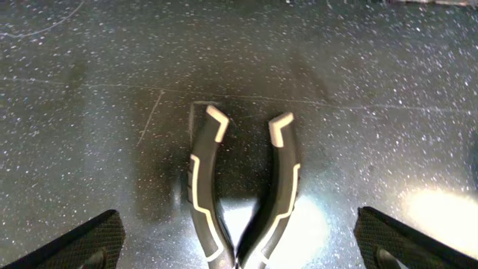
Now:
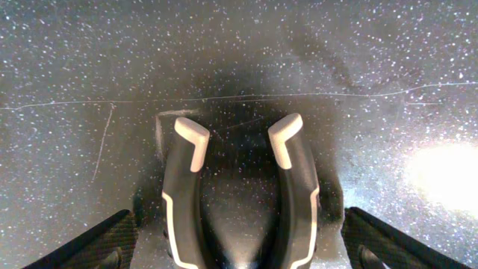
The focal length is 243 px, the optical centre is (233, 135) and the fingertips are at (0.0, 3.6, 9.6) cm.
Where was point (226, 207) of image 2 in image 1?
[232, 175]
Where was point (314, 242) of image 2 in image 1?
[293, 202]
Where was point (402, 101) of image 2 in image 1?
[361, 114]
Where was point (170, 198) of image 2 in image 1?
[198, 159]
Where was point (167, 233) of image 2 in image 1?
[191, 185]
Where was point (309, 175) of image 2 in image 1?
[294, 154]
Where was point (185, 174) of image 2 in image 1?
[211, 143]
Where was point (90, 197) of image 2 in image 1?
[133, 157]
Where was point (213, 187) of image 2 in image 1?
[224, 160]
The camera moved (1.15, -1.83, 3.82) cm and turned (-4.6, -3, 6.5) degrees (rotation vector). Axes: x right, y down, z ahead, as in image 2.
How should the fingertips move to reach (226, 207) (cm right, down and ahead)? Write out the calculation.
Match in image 1: (232, 175)
Lens distortion: small
Without the rotation = (232, 175) rotated by (4.6, 3, -6.5) degrees = (248, 154)
Disparity in y = 154 − 207 = -53 px
Pixels from centre = 154 − 135 = 19 px
Depth = (focal length × move down − pixels from centre × move ahead) ÷ disparity = (243 × (-1.83) − 19 × 3.82) ÷ (-53) = (-444.69 − 72.58) ÷ (-53) = -517.27 ÷ (-53) = 9.8 cm
Right of the camera = (x − centre x) × depth ÷ focal length = (226 − 233) × 9.8 ÷ 243 = -0.3 cm
Down from the camera = (y − centre y) × depth ÷ focal length = (207 − 135) × 9.8 ÷ 243 = 2.9 cm
From the fingertips = (right, down, depth) − fingertips = (-0.3, 2.9, 9.8) − (0.0, 3.6, 9.6) = (-0.3, -0.7, 0.2) cm
Between the fingers? yes
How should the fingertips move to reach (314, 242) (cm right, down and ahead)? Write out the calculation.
Match in image 1: (293, 202)
Lens distortion: small
Without the rotation = (293, 202) rotated by (4.6, 3, -6.5) degrees = (312, 174)
Disparity in y = 174 − 242 = -68 px
Pixels from centre = 174 − 135 = 39 px
Depth = (focal length × move down − pixels from centre × move ahead) ÷ disparity = (243 × (-1.83) − 39 × 3.82) ÷ (-68) = (-444.69 − 148.98) ÷ (-68) = -593.67 ÷ (-68) = 8.7 cm
Right of the camera = (x − centre x) × depth ÷ focal length = (314 − 233) × 8.7 ÷ 243 = 2.9 cm
Down from the camera = (y − centre y) × depth ÷ focal length = (242 − 135) × 8.7 ÷ 243 = 3.8 cm
From the fingertips = (right, down, depth) − fingertips = (2.9, 3.8, 8.7) − (0.0, 3.6, 9.6) = (2.9, 0.2, -0.9) cm
Between the fingers? maybe
